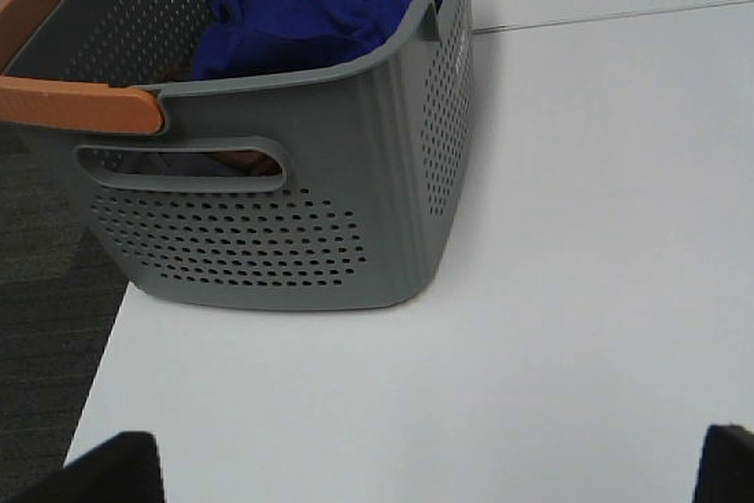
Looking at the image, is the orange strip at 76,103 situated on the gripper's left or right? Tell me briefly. The orange strip at 76,103 is positioned to the gripper's left.
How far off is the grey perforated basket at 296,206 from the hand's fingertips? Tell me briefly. The grey perforated basket at 296,206 sits 290 millimetres from the gripper's fingertips.
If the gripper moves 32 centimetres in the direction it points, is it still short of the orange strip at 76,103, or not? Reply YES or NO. NO
